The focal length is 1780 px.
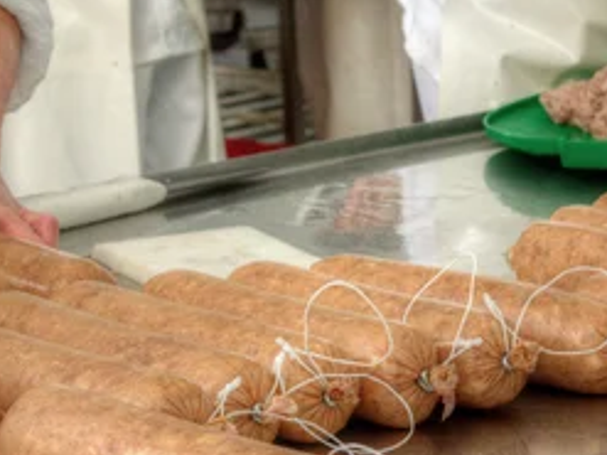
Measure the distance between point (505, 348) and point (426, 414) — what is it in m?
0.11

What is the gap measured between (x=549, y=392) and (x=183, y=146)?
3.19 m

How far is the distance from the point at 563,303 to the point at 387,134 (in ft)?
3.85

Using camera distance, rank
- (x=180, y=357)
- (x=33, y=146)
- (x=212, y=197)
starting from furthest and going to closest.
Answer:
1. (x=33, y=146)
2. (x=212, y=197)
3. (x=180, y=357)

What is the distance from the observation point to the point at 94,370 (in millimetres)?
1738

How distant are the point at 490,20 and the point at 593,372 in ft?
5.33

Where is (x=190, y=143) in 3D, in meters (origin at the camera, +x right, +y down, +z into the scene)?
(-0.32, -0.24, 5.07)

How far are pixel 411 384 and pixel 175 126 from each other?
10.9 ft

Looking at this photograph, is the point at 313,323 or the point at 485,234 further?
the point at 485,234

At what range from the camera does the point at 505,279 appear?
2.18m

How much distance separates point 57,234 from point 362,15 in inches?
176

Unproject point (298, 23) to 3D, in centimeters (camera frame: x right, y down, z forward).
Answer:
(-2, -79, 694)

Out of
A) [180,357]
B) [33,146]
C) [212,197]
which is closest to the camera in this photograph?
[180,357]

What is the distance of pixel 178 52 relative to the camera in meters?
4.98

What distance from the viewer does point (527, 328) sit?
1.93m

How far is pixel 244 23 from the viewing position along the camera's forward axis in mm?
8283

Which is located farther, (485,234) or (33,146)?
(33,146)

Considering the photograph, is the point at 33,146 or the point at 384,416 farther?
the point at 33,146

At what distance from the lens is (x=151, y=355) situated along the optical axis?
5.90 ft

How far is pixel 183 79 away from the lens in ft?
16.6

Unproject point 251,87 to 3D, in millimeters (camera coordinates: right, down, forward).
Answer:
(-224, -610, 7765)

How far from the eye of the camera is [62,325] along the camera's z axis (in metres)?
1.90

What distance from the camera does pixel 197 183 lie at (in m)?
2.84
